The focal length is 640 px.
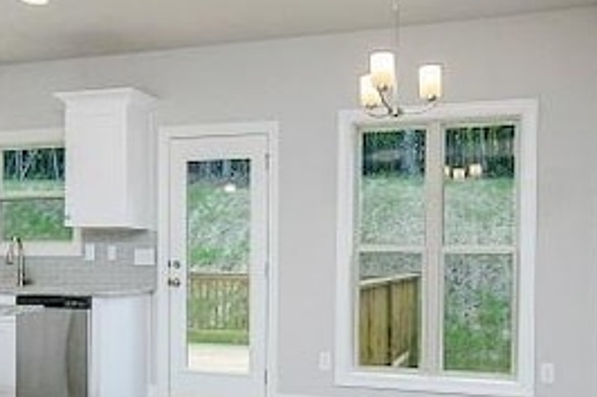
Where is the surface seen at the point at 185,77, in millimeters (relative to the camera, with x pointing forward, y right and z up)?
(5256, -879, 929)

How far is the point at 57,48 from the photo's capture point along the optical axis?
5.37m

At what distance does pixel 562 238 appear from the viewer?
4.19 m

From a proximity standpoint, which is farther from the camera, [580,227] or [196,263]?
[196,263]

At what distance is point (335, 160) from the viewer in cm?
475

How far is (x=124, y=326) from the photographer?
4874 mm

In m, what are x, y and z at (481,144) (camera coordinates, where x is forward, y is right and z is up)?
(4.54, 1.31, 0.37)

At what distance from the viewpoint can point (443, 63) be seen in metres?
4.59

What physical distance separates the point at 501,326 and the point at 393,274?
851mm

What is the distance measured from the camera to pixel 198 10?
14.8ft

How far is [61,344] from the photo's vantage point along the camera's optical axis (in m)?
4.68

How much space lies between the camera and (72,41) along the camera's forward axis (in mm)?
5197

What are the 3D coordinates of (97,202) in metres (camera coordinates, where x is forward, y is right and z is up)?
(5.04, -1.53, -0.06)

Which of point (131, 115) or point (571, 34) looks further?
point (131, 115)

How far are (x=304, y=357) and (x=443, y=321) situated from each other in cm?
106

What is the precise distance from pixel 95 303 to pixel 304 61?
2.34 m

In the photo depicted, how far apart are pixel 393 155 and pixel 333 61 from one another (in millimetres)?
825

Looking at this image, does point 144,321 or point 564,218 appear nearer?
point 564,218

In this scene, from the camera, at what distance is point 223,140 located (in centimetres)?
509

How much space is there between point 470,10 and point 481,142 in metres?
0.88

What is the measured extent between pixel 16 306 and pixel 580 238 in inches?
157
